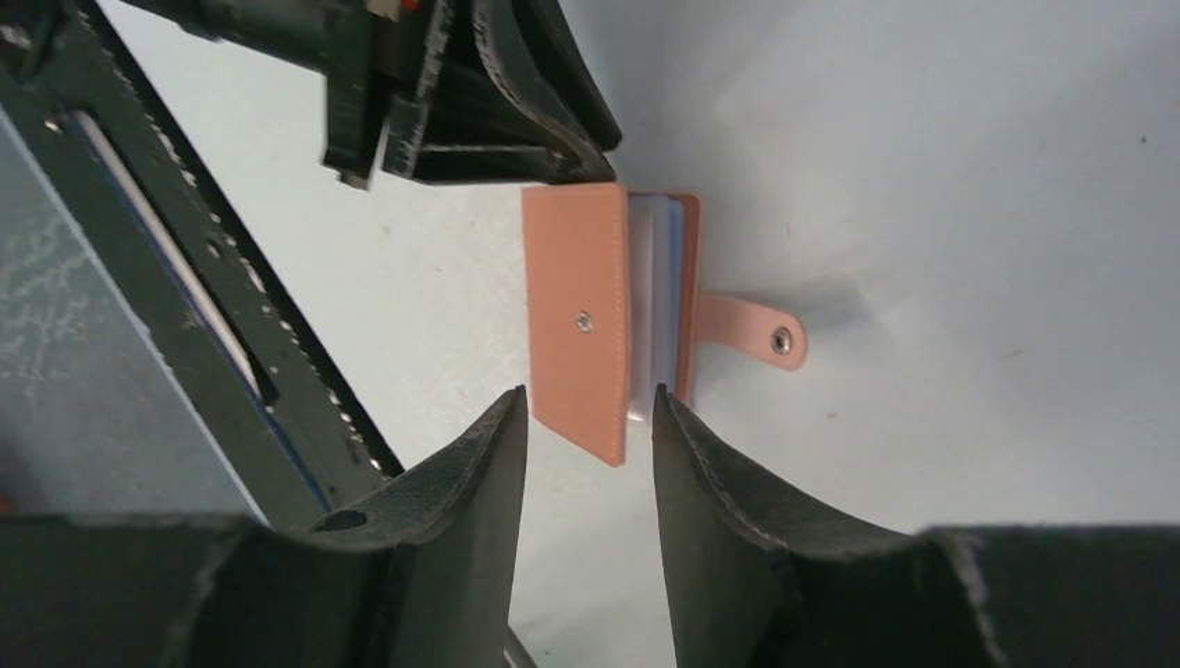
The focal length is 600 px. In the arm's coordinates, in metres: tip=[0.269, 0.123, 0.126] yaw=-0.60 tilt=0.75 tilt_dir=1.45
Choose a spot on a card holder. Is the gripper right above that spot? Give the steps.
Card holder: at (575, 215)
Spot straight below the gripper: (698, 314)
Offset right in the image: about -0.043 m
Offset up in the image: about 0.041 m
Image right, in the arm's axes = (cos(yaw), sin(yaw)) = (cos(-0.60), sin(-0.60)) = (0.825, -0.565)
Image up, in the arm's axes = (-sin(yaw), cos(yaw)) = (0.565, 0.825)
Move = offset right * image right + offset up * image up = -0.043 * (0.825, -0.565) + 0.041 * (0.565, 0.825) = (-0.012, 0.058) m
Target = tip + move = (0.269, 0.123) + (-0.012, 0.058) = (0.257, 0.181) m
Length of the move = sqrt((-0.012)^2 + 0.058^2) = 0.059 m
Lined up (within 0.02 m)? 0.059 >= 0.02, so no
